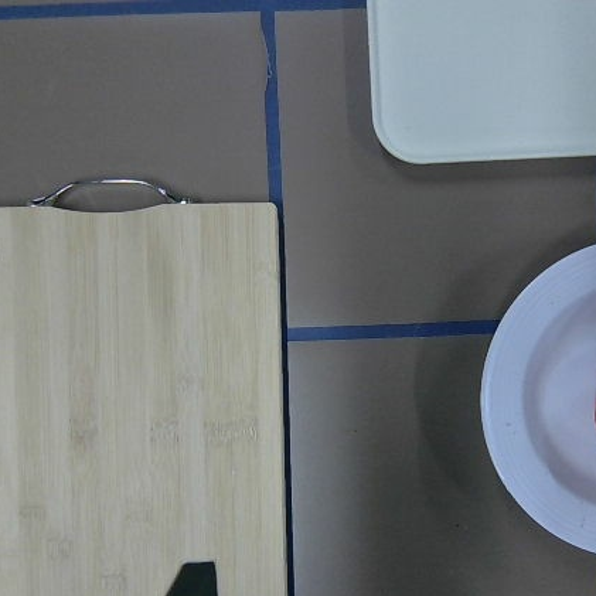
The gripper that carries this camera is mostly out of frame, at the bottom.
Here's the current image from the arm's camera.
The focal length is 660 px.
Aligning the TCP with the bamboo cutting board located at <109, 340> requires a shift to the left.
The up/down offset of the bamboo cutting board located at <109, 340> from the tool axis, in the gripper frame, is 2.3 centimeters up.
In this image, the depth of the bamboo cutting board located at <109, 340> is roughly 47.1 centimeters.
